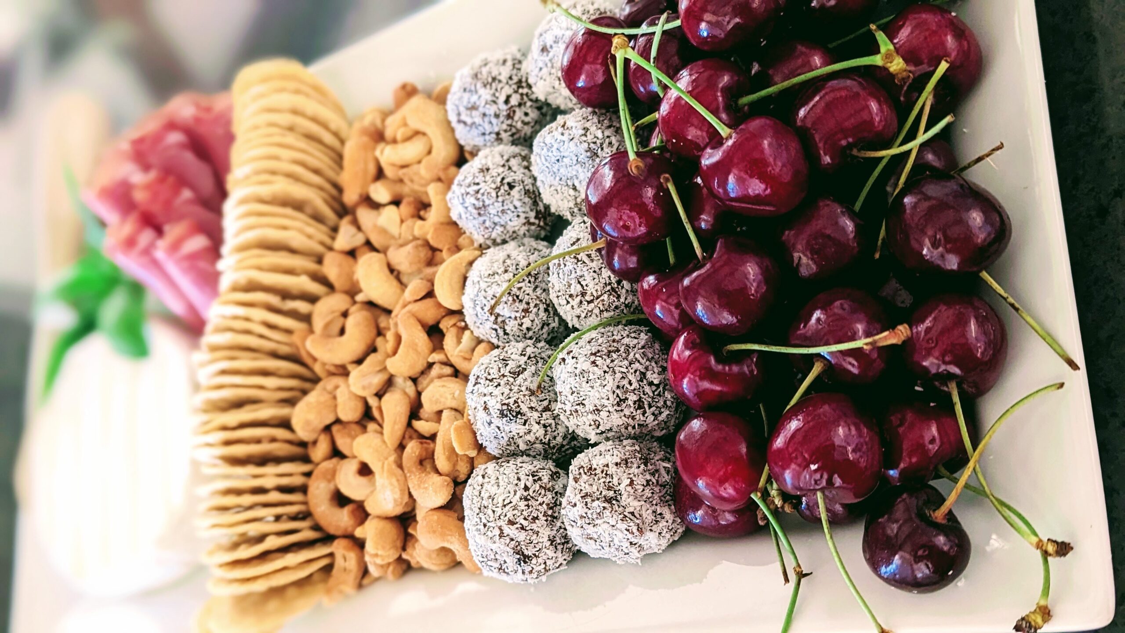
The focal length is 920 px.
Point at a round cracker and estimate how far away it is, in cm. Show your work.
Position in the image: (256, 545)
Endpoints: (203, 557), (326, 534)
Apparent size = √((326 − 203)² + (557 − 534)²) = 125 px
Physical size ≈ 3.2 cm
Distance = focal length × physical size / apparent size = 920 × 3.2 / 125 = 23.6 cm
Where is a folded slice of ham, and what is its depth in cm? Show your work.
Position in the image: (146, 266)
Endpoints: (115, 224), (200, 330)
Apparent size = √((200 − 115)² + (330 − 224)²) = 136 px
Physical size ≈ 4.3 cm
Distance = focal length × physical size / apparent size = 920 × 4.3 / 136 = 29.1 cm
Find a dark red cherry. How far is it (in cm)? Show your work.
Position in the image: (946, 225)
Endpoints: (887, 219), (1010, 232)
Apparent size = √((1010 − 887)² + (232 − 219)²) = 124 px
Physical size ≈ 2.2 cm
Distance = focal length × physical size / apparent size = 920 × 2.2 / 124 = 16.3 cm
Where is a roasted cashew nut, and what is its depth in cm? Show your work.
Position in the image: (331, 503)
Endpoints: (316, 467), (346, 535)
Apparent size = √((346 − 316)² + (535 − 467)²) = 74 px
Physical size ≈ 2.0 cm
Distance = focal length × physical size / apparent size = 920 × 2.0 / 74 = 24.9 cm
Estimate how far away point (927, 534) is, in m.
0.162
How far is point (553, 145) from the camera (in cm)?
21.3
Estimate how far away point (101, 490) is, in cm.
28.8
